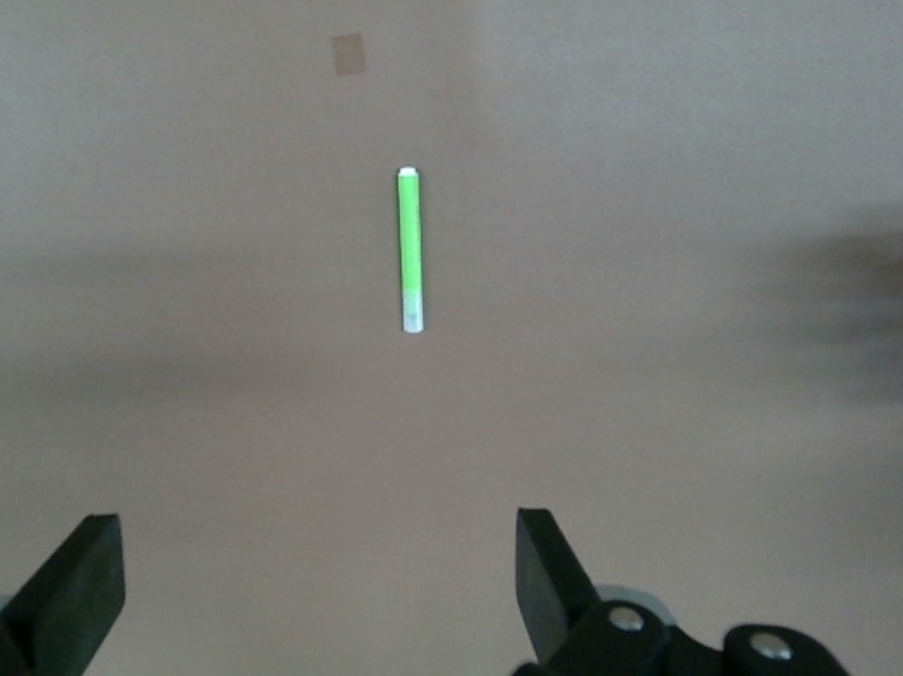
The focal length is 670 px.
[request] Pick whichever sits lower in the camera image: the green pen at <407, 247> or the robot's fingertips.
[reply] In the camera image, the robot's fingertips appear lower than the green pen at <407, 247>.
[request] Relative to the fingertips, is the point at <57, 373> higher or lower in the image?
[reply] In the image, the point at <57, 373> appears higher than the fingertips.
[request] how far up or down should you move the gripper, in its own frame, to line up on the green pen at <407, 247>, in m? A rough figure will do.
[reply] For the arm to point straight at the green pen at <407, 247>, its up/down shift in the gripper's own frame is 0.05 metres up.
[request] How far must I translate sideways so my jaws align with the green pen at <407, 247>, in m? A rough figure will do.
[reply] For the green pen at <407, 247>: 0.04 metres to the right.
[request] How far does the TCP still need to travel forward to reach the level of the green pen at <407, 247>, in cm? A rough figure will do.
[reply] About 37 centimetres.
